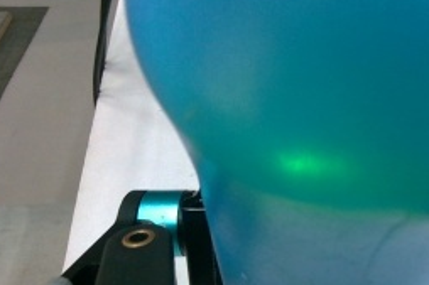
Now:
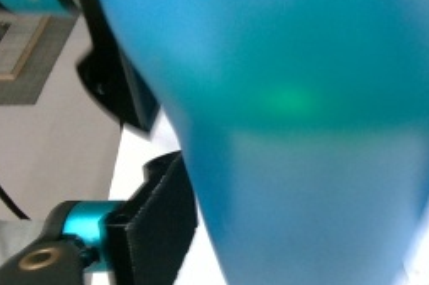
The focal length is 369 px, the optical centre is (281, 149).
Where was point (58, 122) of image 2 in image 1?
[20, 128]
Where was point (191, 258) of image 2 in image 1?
hidden
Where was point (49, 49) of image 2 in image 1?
[10, 55]
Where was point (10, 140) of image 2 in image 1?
out of view
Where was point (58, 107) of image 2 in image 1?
[20, 113]
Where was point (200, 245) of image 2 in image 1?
hidden
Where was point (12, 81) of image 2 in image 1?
out of view
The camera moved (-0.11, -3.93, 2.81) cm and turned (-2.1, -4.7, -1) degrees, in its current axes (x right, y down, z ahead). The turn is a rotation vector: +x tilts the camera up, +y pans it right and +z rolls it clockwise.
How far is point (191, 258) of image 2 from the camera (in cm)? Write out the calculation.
Match in image 1: hidden, so can't triangulate
Depth by eye ~ 26.3 cm
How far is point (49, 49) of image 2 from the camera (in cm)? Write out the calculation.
Match in image 1: (10, 55)
Lens distortion: small
Without the rotation = (10, 55) rotated by (2.1, 4.7, 1) degrees = (53, 42)
Shift in y = 42 - 49 = -7 px, too small to triangulate
Depth by eye ~ 156.3 cm
